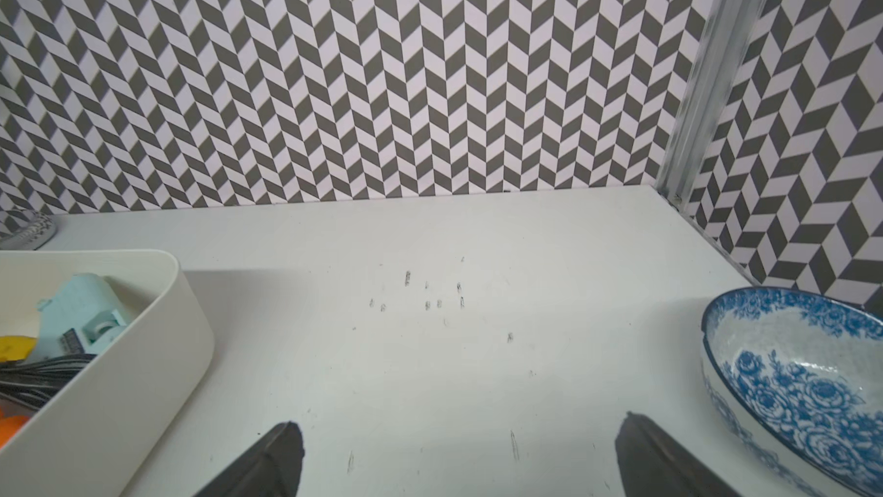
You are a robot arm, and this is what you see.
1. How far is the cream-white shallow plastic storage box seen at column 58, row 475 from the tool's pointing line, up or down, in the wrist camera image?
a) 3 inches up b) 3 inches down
b
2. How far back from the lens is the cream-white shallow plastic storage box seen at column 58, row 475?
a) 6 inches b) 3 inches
a
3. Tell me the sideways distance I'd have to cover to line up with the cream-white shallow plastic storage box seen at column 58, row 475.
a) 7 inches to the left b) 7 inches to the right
a
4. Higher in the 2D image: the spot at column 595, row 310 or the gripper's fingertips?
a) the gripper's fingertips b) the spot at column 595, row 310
b
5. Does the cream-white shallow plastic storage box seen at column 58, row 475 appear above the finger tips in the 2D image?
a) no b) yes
a
